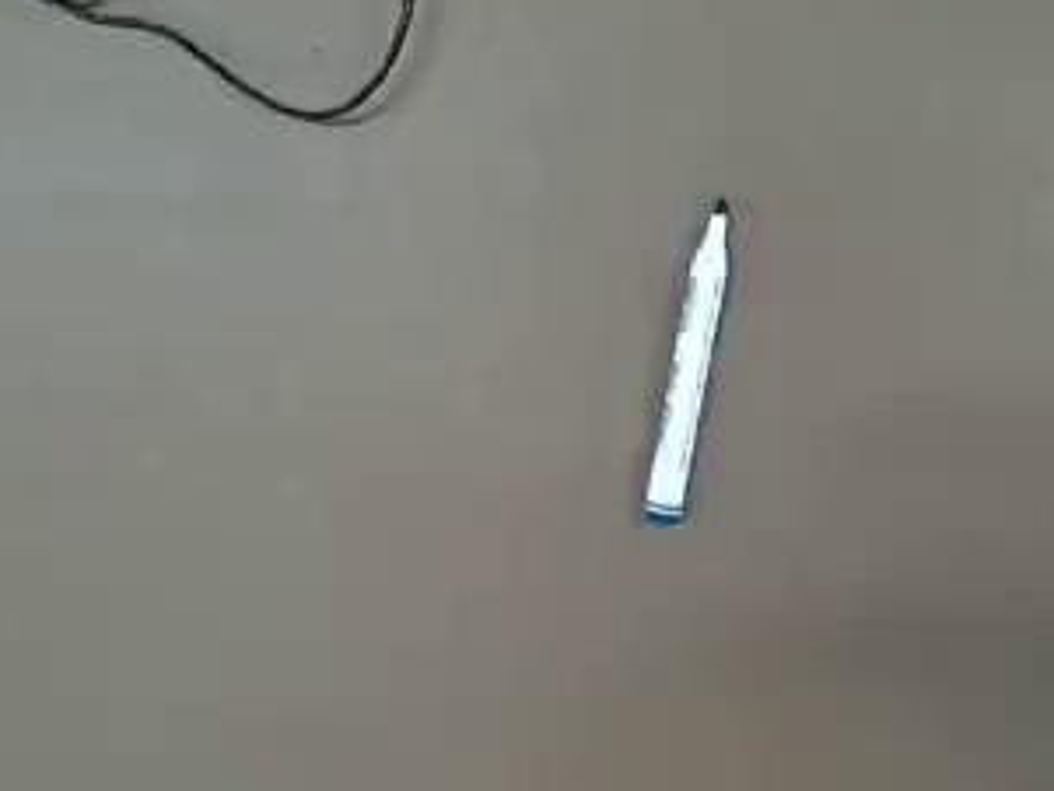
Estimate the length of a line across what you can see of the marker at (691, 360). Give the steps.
Physical span ≈ 13.5 cm
Edges: (660, 524), (721, 204)
Apparent span = sqrt((721 - 660)^2 + (524 - 204)^2) = 326 px
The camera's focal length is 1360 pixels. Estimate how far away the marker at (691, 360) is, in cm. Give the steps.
Depth = focal length * physical span / apparent span = 1360 * 13.5 / 326 = 56.3 cm
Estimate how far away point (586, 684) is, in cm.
59.5
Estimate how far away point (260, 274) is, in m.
0.567
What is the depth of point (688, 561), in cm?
58.8
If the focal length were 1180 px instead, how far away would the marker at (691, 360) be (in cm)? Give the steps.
Depth = focal length * physical span / apparent span = 1180 * 13.5 / 326 = 48.9 cm
